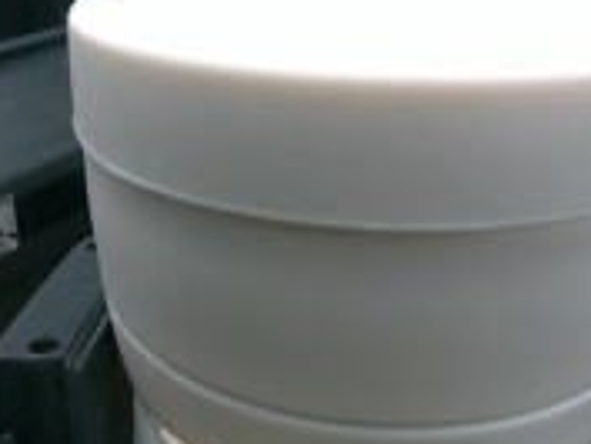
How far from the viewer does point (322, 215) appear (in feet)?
0.162

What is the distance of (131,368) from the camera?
0.070 m

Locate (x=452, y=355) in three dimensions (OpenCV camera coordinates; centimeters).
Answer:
(1.2, 1.0, 5.4)

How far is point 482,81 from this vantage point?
0.150 feet

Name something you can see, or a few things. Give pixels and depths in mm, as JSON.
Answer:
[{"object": "lid", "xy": [402, 135], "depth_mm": 47}]

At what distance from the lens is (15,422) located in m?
0.075

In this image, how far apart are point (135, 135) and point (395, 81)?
20 millimetres

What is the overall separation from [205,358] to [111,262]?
1.3cm

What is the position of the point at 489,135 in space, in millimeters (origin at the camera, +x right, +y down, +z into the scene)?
(13, -6, 47)

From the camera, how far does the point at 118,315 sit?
6.8cm

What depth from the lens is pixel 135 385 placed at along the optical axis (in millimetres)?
72

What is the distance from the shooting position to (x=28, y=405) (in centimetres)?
7.4

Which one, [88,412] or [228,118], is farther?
[88,412]

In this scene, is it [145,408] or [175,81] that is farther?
[145,408]

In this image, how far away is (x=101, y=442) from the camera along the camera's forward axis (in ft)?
0.262

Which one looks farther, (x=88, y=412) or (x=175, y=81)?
(x=88, y=412)
